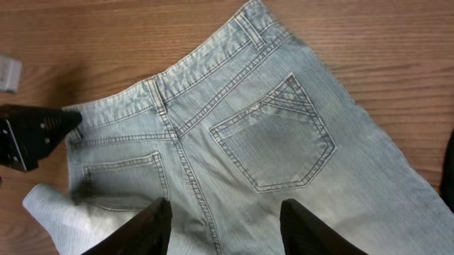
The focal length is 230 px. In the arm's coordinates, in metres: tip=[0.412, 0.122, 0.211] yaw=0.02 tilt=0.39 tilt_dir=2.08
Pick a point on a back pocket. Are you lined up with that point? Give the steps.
Back pocket: pixel (274, 140)
Going straight down, the gripper lands at: (256, 139)
Gap right in the picture ≈ 0.024 m
Gap up in the picture ≈ 0.000 m
Picture right, in the arm's axes = (cos(yaw), sin(yaw)) = (cos(0.02), sin(0.02)) = (1.000, 0.020)
Picture up, in the arm's axes = (-sin(yaw), cos(yaw)) = (-0.020, 1.000)
Move = gap right × picture right + gap up × picture up = 0.024 × (1.000, 0.020) + 0.000 × (-0.020, 1.000) = (0.024, 0.000) m
New position = tip + move = (0.412, 0.122) + (0.024, 0.000) = (0.436, 0.122) m
Distance to move = √(0.024² + 0.000²) = 0.024 m
Lined up (within 0.02 m)? 0.024 ≥ 0.02, so no
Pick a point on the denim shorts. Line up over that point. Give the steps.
Denim shorts: pixel (238, 133)
Going straight down, the gripper lands at: (256, 139)
Gap right in the picture ≈ -0.025 m
Gap up in the picture ≈ 0.007 m
Picture right, in the arm's axes = (cos(yaw), sin(yaw)) = (cos(0.02), sin(0.02)) = (1.000, 0.020)
Picture up, in the arm's axes = (-sin(yaw), cos(yaw)) = (-0.020, 1.000)
Move = gap right × picture right + gap up × picture up = -0.025 × (1.000, 0.020) + 0.007 × (-0.020, 1.000) = (-0.025, 0.007) m
New position = tip + move = (0.412, 0.122) + (-0.025, 0.007) = (0.387, 0.129) m
Distance to move = √((-0.025)² + 0.007²) = 0.026 m
Lined up already (within 0.02 m)? 0.026 ≥ 0.02, so no
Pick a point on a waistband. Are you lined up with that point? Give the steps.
Waistband: pixel (103, 112)
Going straight down, the gripper lands at: (256, 139)
Gap right in the picture ≈ -0.238 m
Gap up in the picture ≈ 0.034 m
Picture right, in the arm's axes = (cos(yaw), sin(yaw)) = (cos(0.02), sin(0.02)) = (1.000, 0.020)
Picture up, in the arm's axes = (-sin(yaw), cos(yaw)) = (-0.020, 1.000)
Move = gap right × picture right + gap up × picture up = -0.238 × (1.000, 0.020) + 0.034 × (-0.020, 1.000) = (-0.239, 0.029) m
New position = tip + move = (0.412, 0.122) + (-0.239, 0.029) = (0.173, 0.151) m
Distance to move = √((-0.239)² + 0.029²) = 0.241 m
Lined up (within 0.02 m)? 0.241 ≥ 0.02, so no
